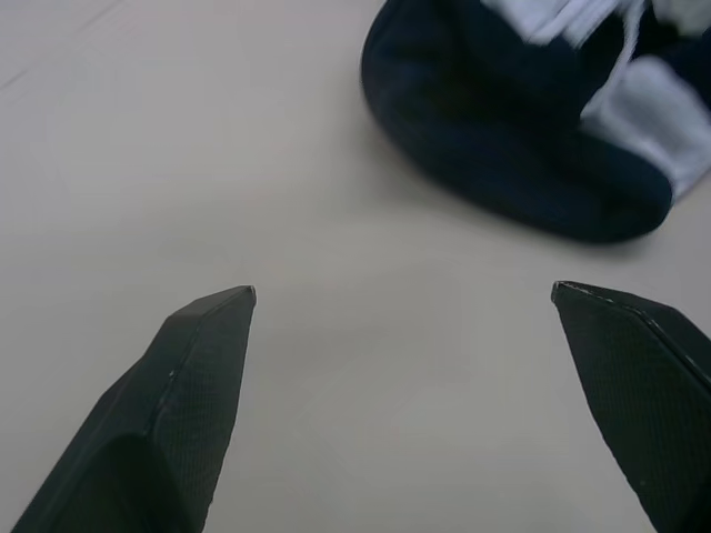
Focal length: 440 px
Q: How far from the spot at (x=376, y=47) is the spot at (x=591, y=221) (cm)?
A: ~13.1 cm
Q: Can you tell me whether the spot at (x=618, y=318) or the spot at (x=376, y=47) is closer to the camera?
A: The spot at (x=618, y=318)
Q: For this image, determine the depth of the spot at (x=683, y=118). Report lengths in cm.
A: ~20.6 cm
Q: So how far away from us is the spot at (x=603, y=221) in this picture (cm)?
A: ~19.7 cm
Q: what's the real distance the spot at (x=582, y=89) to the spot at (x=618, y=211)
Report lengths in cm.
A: ~5.7 cm
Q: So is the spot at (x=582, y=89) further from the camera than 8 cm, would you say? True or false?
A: True
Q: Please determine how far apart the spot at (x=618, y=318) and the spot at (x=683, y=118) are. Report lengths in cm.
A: ~18.6 cm
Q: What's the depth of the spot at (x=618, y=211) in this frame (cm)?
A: ~19.6 cm
